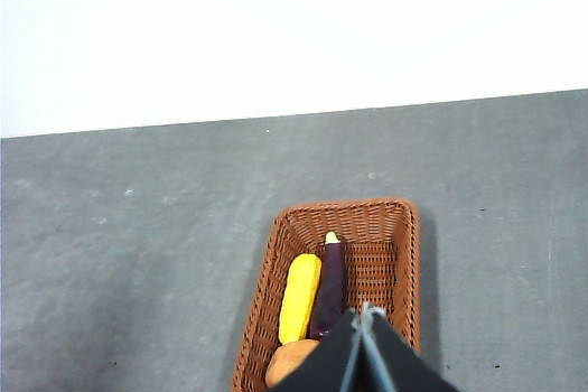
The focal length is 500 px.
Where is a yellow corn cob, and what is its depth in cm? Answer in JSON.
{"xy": [305, 270], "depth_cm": 60.4}
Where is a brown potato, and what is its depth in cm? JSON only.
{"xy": [289, 354], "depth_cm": 51.9}
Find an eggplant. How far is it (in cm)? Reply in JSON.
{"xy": [327, 311], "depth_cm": 56.8}
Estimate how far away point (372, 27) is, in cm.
81.0
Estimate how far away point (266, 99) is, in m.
0.92
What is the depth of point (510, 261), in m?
0.64
